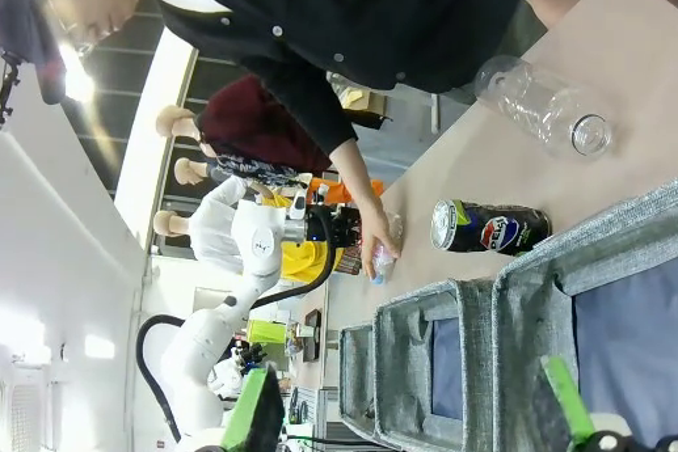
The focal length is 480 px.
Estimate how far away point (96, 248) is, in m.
3.56
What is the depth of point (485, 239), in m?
0.52
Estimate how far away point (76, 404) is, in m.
3.06
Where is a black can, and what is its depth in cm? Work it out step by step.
Location: (464, 227)
Edges: (489, 249), (493, 206)
Size in the image = √((493 − 489)² + (249 − 206)²) = 43 px
Physical size ≈ 4.8 cm
Distance = focal length × physical size / size in the image = 480 × 4.8 / 43 = 53.6 cm
